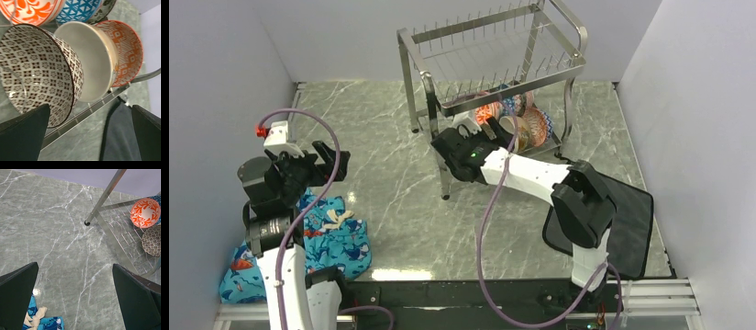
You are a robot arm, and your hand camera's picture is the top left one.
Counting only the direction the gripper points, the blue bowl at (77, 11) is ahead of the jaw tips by 20.8 cm.
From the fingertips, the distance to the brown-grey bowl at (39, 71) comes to 10.8 cm.
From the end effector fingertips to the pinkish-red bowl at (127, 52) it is 18.0 cm.
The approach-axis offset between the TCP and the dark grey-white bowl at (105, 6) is 18.6 cm.
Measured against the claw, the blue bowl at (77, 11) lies left.
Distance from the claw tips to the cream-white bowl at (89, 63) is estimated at 8.9 cm.
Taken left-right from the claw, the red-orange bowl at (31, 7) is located 9.2 cm left.
